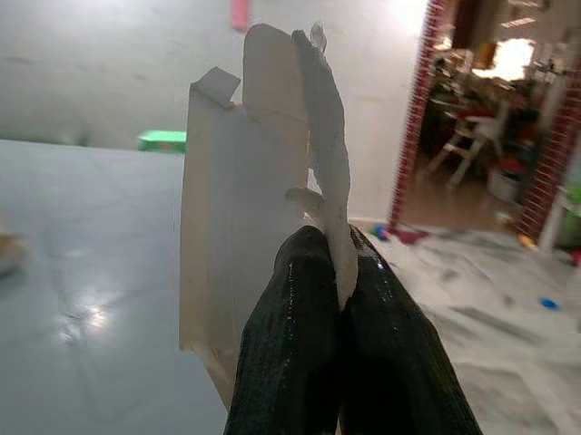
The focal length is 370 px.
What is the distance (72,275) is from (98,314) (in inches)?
2.88

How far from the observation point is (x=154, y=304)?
314 mm

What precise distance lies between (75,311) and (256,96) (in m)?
0.259

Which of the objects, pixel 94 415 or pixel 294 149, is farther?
pixel 94 415

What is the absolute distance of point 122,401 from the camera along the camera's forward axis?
0.225 metres

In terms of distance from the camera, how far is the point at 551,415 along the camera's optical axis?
104.6cm

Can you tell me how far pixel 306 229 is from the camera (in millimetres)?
78

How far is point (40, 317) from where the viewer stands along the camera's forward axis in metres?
0.289

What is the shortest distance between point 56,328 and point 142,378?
92 mm

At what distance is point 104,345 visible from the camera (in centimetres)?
26.6

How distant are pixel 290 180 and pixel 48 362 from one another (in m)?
0.230

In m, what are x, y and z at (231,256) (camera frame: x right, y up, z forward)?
(-0.023, -0.016, 0.142)

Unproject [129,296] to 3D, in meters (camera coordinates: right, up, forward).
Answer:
(-0.141, -0.073, 0.323)

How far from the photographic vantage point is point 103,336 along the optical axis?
0.902ft

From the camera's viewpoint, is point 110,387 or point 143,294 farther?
point 143,294

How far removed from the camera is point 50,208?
488 millimetres

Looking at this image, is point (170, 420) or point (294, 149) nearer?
point (294, 149)
